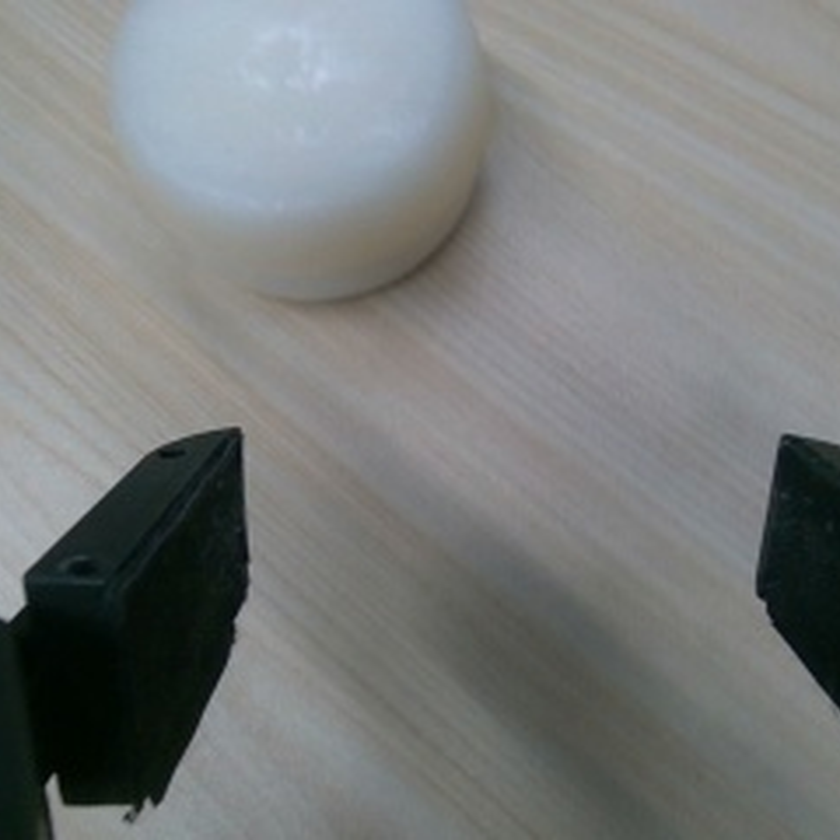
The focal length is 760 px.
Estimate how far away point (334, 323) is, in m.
0.15
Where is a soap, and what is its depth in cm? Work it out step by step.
Position in the image: (302, 106)
Opposite edges: (124, 150), (484, 150)
Apparent size = 484 − 124 = 360 px
Physical size ≈ 6.0 cm
Distance from the camera = focal length × physical size / apparent size = 760 × 6.0 / 360 = 12.7 cm
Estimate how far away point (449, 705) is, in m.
0.13
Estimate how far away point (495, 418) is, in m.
0.14
